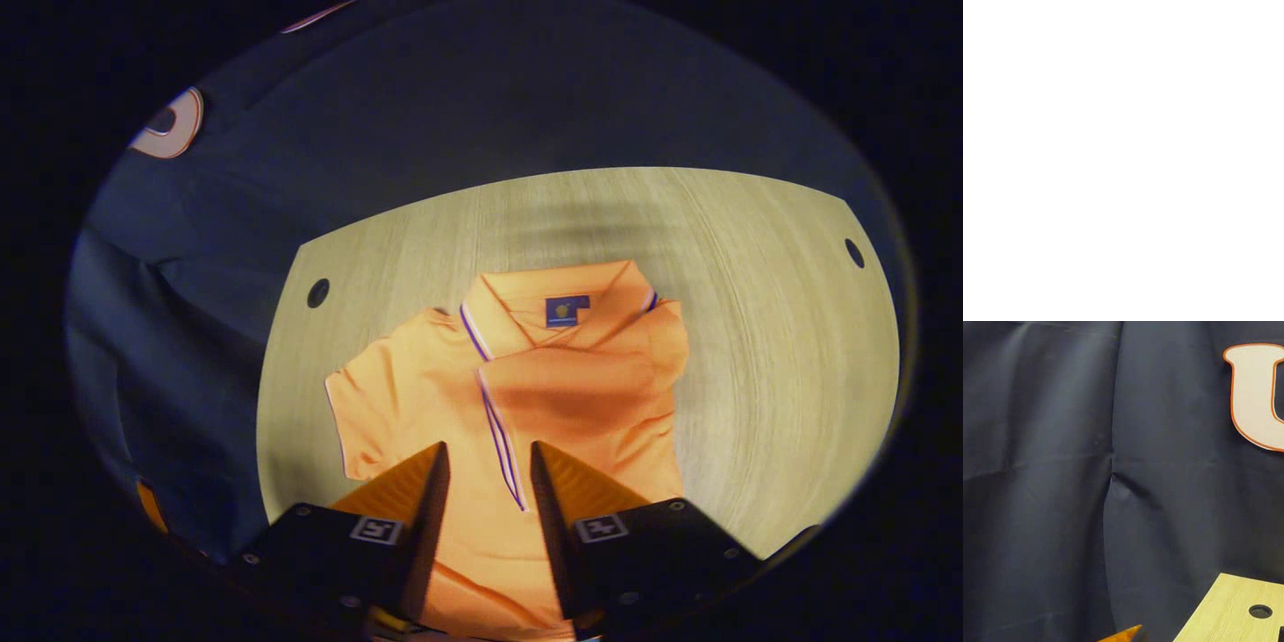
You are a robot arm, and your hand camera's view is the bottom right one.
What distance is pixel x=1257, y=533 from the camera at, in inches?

approximately 23.4 in

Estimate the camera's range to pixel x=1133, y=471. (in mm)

approximately 671 mm

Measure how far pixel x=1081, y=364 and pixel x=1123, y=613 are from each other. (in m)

approximately 0.792 m

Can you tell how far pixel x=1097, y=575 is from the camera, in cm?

approximately 66.5 cm

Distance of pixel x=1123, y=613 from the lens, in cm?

approximately 68.5 cm

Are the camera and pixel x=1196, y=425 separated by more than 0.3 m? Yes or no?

yes

